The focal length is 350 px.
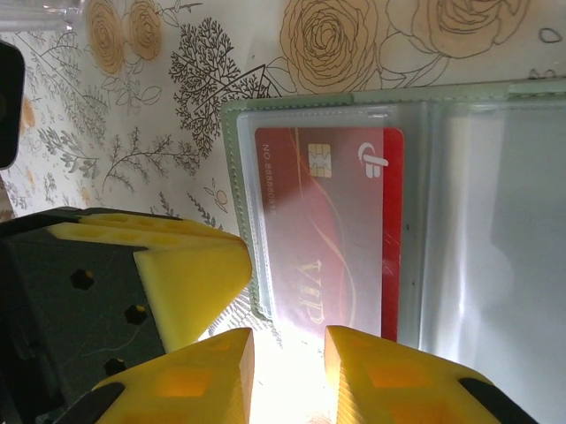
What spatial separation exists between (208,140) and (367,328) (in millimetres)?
109

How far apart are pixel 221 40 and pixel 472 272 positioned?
12.5cm

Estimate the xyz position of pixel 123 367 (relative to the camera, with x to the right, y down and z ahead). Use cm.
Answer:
(-4.8, 4.7, 10.2)

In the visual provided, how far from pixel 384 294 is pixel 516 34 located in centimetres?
8.3

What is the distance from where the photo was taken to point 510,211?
0.088m

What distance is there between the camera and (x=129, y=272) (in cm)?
9.5

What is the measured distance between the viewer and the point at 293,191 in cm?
13.0

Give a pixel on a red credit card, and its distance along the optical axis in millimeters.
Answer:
[336, 221], 121 millimeters

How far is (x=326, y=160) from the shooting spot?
0.116m

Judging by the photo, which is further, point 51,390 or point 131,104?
point 131,104

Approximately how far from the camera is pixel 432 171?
4.09 inches

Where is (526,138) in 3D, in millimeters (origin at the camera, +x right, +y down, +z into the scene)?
(59, -18, 83)

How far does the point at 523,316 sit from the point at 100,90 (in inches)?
9.54

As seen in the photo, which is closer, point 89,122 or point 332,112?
point 332,112

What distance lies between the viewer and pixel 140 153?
208 mm

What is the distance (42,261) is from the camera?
95 mm

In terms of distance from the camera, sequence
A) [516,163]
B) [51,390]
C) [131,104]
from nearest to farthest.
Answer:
[516,163] < [51,390] < [131,104]

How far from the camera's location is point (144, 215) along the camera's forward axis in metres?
0.148
